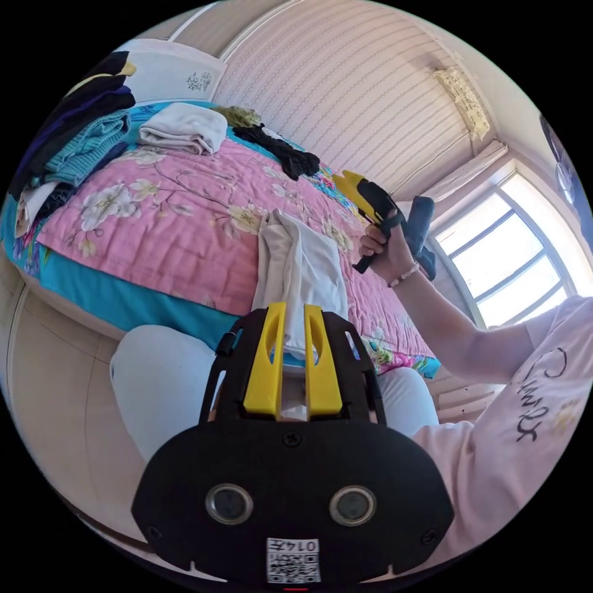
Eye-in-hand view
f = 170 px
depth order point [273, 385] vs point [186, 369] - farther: point [186, 369]
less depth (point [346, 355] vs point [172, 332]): point [346, 355]
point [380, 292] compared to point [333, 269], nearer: point [333, 269]
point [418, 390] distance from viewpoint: 45 cm
